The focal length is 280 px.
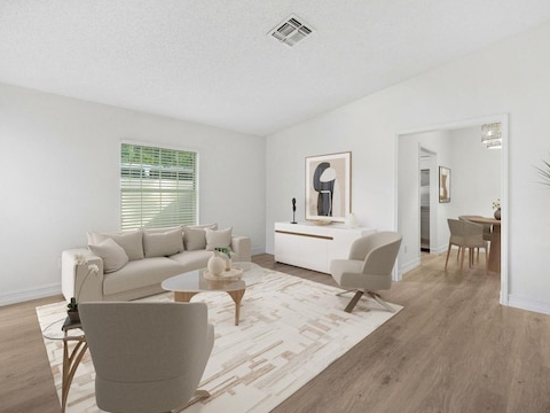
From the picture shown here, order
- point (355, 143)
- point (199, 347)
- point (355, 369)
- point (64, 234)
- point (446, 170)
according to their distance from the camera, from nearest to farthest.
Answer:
point (199, 347), point (355, 369), point (64, 234), point (355, 143), point (446, 170)

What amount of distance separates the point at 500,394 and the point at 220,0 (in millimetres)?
3524

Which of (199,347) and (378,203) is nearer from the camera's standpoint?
(199,347)

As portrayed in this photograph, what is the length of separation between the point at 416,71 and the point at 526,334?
3.28 m

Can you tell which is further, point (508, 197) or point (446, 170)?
point (446, 170)

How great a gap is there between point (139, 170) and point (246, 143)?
2.23 m

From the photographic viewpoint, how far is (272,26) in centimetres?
271

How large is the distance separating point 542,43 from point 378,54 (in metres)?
1.72

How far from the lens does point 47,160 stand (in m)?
3.62

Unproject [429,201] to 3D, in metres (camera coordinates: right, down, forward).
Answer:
(3.32, -0.13, 6.05)

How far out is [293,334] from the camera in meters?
2.64

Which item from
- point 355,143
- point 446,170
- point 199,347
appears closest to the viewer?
point 199,347

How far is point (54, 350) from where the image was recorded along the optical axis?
96.9 inches

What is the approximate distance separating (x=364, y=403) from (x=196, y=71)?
3.57m

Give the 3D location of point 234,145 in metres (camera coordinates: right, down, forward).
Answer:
(-0.81, -1.24, 5.67)

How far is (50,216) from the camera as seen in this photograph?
3.68m

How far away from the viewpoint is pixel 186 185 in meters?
5.04

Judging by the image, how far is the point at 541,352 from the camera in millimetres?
2329

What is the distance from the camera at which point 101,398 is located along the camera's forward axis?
139 centimetres

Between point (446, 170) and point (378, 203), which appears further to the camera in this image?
point (446, 170)

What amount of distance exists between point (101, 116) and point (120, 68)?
115cm

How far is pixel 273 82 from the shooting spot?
3791 millimetres

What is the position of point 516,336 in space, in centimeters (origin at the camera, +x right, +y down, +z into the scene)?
(219, 117, 260)
